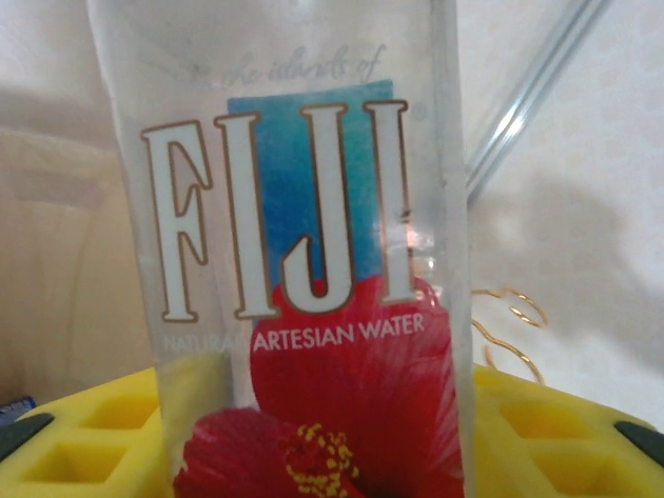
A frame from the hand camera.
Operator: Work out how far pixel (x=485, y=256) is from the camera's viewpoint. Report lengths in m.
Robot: Roughly 0.701 meters from the viewpoint.
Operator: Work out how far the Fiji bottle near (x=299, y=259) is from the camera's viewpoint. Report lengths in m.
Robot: Roughly 0.056 meters from the viewpoint.
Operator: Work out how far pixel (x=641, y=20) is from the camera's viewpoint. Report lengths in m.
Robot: Roughly 0.525 meters from the viewpoint.
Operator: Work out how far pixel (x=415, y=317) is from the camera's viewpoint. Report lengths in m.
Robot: Roughly 0.058 meters from the viewpoint.
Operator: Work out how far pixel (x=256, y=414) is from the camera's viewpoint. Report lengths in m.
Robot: Roughly 0.056 meters from the viewpoint.
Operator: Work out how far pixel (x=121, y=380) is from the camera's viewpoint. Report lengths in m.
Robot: Roughly 0.078 meters from the viewpoint.
